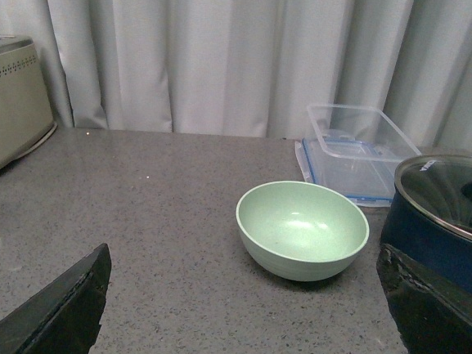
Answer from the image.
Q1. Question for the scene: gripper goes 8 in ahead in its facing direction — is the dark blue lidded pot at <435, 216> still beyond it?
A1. no

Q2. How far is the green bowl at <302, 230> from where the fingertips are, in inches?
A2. Close to 12.5 in.

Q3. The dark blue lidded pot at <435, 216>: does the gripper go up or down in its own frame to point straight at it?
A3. Move the gripper down.

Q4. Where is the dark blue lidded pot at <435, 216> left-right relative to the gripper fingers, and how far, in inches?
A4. Close to 7.6 in to the right.

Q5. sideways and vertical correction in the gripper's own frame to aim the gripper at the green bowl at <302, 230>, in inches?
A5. Move 4.1 in to the right and 7.2 in down.

